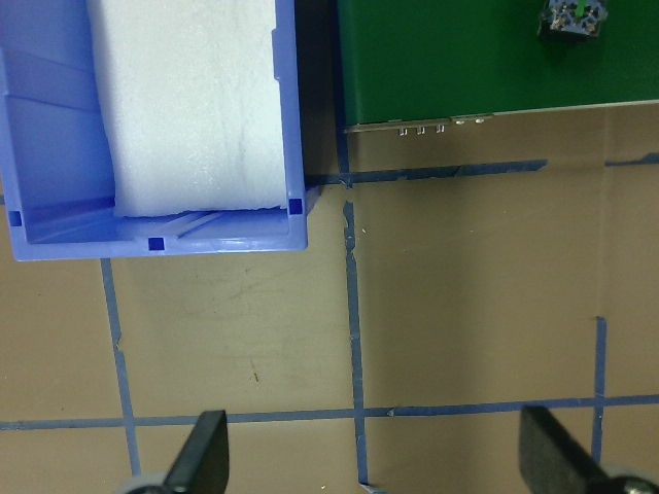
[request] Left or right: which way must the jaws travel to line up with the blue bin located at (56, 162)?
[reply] Left.
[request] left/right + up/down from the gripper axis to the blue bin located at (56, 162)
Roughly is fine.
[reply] 0.22 m to the left, 0.10 m up.
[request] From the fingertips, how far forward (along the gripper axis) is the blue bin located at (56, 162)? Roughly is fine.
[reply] Around 0.21 m.
